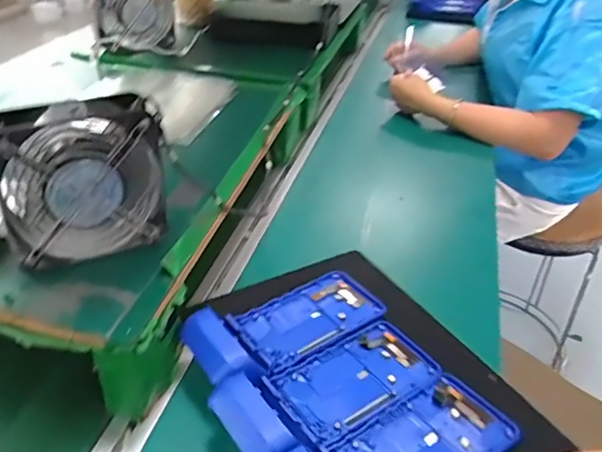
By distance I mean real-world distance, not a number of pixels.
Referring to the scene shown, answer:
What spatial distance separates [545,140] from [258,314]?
2.283 feet

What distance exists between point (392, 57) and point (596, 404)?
79.3 centimetres

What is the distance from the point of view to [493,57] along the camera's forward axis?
3.850ft

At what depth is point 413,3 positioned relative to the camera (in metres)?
1.856

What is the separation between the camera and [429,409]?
20.89 inches

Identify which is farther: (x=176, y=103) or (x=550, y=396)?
(x=176, y=103)

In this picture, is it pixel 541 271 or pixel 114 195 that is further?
pixel 541 271

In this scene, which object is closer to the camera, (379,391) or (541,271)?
(379,391)

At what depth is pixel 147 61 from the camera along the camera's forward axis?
1025 mm

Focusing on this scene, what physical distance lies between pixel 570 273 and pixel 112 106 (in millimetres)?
1561

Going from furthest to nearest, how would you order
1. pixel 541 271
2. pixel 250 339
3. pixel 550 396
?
pixel 541 271 → pixel 550 396 → pixel 250 339

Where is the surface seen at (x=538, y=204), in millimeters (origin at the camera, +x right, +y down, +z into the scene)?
(495, -49, 1219)

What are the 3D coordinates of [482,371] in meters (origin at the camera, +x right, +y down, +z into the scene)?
(0.177, 0.144, 0.579)

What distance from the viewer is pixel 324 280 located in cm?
66.8

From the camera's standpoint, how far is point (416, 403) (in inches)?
21.06

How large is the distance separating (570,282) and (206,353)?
4.924ft

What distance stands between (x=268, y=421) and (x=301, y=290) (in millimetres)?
208

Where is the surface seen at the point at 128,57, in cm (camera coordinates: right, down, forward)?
(-34.8, -33.8, 102.8)

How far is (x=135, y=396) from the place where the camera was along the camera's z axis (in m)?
0.483

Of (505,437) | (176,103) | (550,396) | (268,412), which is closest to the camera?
(268,412)

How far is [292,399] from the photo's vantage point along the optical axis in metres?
0.518

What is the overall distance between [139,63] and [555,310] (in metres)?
1.449

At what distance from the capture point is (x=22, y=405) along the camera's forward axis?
2.130 ft
